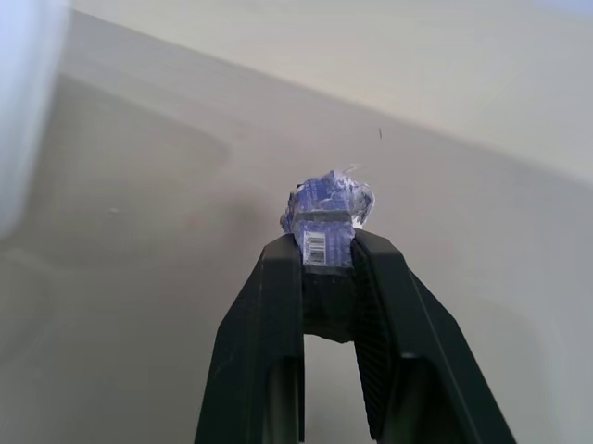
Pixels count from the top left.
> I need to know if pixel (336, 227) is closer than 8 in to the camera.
Yep.
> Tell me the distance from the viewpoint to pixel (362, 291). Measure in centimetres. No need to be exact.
7
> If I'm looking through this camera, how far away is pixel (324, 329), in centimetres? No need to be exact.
8
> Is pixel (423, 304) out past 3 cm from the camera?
Yep.
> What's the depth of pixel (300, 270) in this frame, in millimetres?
74
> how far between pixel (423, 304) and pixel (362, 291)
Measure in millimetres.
13
